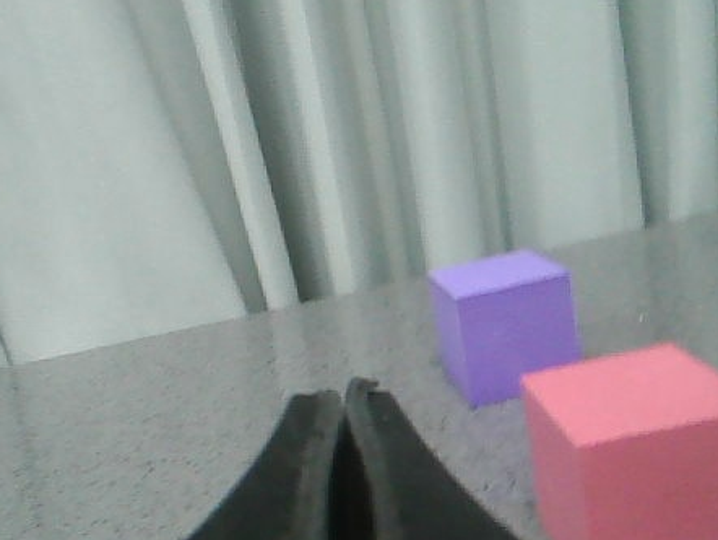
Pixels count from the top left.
[INFO] depth of pixel (590, 441): 24.3 cm
[INFO] pixel (237, 239) camera distance: 67.2 cm
[INFO] viewer distance to pixel (95, 34): 59.9 cm
[INFO] straight-line distance pixel (95, 34) to pixel (207, 18): 8.5 cm
[INFO] range pixel (237, 239) to pixel (590, 441): 46.8 cm
[INFO] d(pixel (613, 521), pixel (26, 210)): 52.7 cm
[INFO] pixel (124, 228) camera range: 64.0 cm
[INFO] pixel (26, 210) z-depth: 63.0 cm
